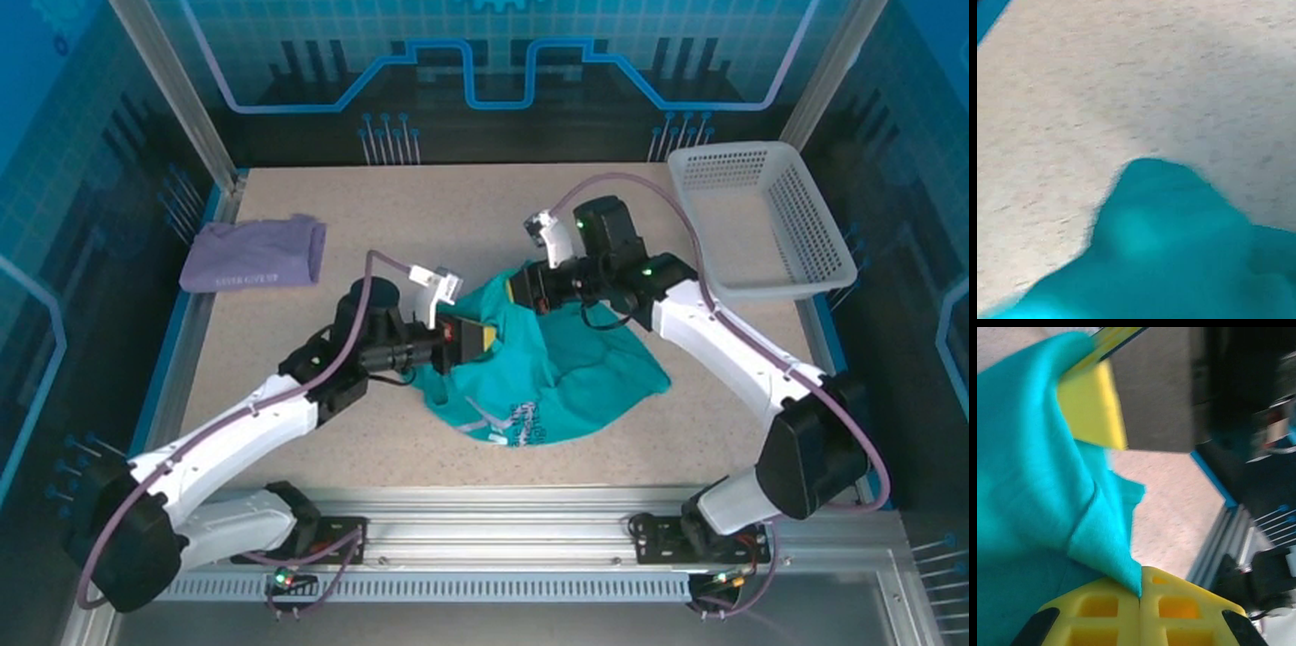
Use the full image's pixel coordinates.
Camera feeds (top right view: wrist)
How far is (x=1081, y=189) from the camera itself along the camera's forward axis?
1.458ft

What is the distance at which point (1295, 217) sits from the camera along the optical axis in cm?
32.6

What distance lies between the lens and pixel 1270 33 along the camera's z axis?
0.395 metres

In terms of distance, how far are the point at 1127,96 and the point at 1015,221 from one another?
144mm

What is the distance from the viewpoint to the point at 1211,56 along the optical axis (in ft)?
1.374

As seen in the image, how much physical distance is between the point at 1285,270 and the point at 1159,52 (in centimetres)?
22.5

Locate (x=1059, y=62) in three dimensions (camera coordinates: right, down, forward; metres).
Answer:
(-0.072, -0.090, 0.530)

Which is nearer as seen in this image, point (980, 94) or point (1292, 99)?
point (1292, 99)

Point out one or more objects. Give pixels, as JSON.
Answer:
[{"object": "t-shirt", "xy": [1197, 303]}]

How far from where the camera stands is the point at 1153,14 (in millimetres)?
476

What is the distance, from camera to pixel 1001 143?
53.2 cm

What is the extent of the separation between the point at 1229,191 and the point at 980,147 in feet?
0.941

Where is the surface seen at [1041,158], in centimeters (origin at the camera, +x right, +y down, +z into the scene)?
(-8.1, 0.0, 48.8)

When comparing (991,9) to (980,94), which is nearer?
(980,94)

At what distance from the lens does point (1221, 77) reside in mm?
405

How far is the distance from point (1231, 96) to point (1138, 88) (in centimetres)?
8.9

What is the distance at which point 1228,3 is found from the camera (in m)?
0.431
